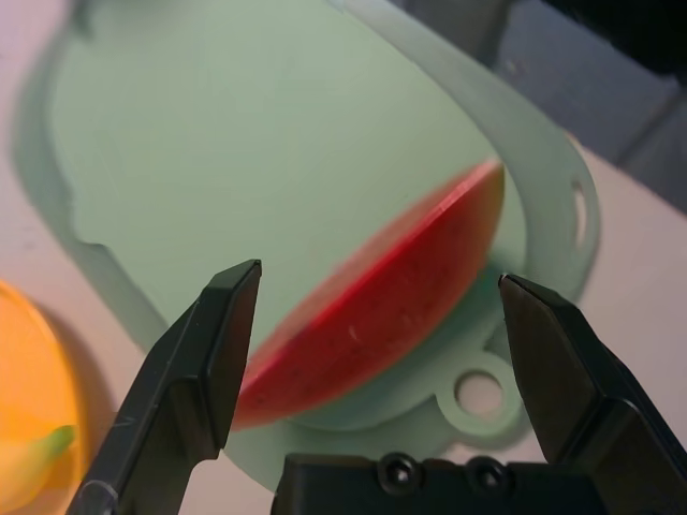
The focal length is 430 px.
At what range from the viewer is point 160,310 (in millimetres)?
235

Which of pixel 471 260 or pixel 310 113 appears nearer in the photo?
pixel 471 260

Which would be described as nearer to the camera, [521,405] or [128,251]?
[521,405]

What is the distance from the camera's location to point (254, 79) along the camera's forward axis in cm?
23.9

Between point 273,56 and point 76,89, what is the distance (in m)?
0.15

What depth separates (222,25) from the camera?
0.25 m

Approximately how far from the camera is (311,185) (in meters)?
0.22

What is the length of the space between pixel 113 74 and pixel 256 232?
0.16 m

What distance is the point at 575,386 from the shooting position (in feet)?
0.27

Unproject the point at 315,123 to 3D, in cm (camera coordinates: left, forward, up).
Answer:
(1.5, 22.3, 7.2)

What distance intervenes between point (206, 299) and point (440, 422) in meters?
0.12

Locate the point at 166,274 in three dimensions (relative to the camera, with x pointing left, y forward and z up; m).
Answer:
(0.099, 0.237, -0.008)

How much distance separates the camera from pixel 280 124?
229 millimetres

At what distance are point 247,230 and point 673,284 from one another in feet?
0.63

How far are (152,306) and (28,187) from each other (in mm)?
138

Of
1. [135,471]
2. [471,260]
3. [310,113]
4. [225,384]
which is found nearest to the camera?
[135,471]

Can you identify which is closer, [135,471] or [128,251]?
[135,471]

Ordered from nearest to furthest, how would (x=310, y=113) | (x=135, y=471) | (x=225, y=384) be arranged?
(x=135, y=471), (x=225, y=384), (x=310, y=113)

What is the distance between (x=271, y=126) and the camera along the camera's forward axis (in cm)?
23.1

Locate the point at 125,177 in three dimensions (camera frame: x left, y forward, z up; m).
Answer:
(0.134, 0.258, 0.051)

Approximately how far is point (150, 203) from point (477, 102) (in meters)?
0.19

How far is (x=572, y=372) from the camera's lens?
85mm

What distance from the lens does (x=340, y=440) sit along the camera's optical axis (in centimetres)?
19.1
